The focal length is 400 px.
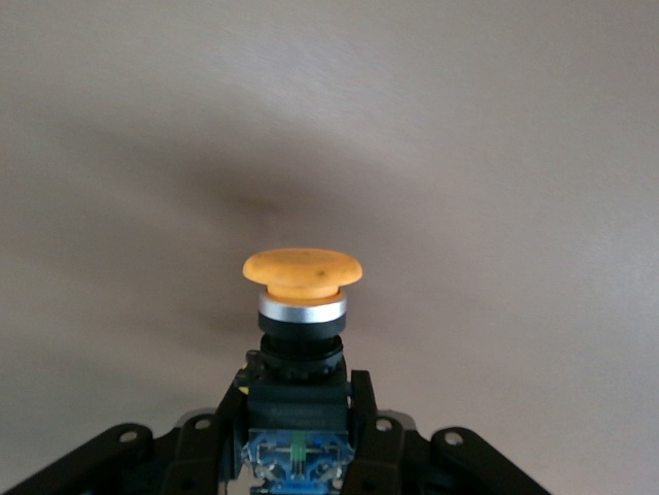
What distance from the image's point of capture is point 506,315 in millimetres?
266

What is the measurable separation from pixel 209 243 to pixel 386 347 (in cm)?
13.1

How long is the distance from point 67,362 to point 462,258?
0.254 m

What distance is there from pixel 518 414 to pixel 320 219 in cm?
20.9

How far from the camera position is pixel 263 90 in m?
0.210

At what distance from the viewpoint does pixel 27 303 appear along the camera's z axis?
230 mm

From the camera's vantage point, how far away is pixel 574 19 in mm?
216

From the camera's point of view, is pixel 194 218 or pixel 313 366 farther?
pixel 194 218

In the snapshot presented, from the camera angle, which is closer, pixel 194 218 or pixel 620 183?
pixel 194 218

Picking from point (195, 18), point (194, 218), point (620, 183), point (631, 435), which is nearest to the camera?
point (195, 18)

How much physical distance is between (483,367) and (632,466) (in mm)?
172

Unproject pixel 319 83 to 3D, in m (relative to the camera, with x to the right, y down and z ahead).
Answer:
(-0.007, -0.088, 0.212)

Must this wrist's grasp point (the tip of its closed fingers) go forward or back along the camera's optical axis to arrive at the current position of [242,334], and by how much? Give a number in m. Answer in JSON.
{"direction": "forward", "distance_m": 0.086}

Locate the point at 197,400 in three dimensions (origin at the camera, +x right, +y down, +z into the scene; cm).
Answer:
(-8.9, 10.0, 26.1)

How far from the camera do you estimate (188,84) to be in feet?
0.674

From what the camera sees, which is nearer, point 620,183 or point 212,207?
point 212,207

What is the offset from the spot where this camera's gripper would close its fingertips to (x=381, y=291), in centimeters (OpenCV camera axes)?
(4.2, -3.3, 8.7)

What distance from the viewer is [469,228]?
245 millimetres

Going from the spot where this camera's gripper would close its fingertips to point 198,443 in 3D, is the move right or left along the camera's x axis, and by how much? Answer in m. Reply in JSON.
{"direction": "left", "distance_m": 0.026}

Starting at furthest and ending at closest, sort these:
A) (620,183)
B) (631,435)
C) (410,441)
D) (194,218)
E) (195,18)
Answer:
(631,435) > (620,183) > (194,218) > (195,18) > (410,441)

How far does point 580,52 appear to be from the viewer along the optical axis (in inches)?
8.70

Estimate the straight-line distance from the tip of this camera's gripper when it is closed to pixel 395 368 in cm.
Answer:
12.0

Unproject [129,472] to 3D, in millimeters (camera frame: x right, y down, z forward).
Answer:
(-52, 57, 101)

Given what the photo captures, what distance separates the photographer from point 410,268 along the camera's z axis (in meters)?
0.249

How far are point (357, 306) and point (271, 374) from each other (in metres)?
0.121

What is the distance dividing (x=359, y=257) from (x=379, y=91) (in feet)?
0.312

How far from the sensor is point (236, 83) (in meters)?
0.208
